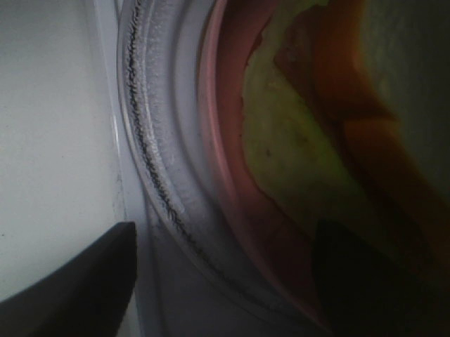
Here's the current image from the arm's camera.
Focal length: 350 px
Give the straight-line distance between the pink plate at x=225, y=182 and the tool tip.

2.2 cm

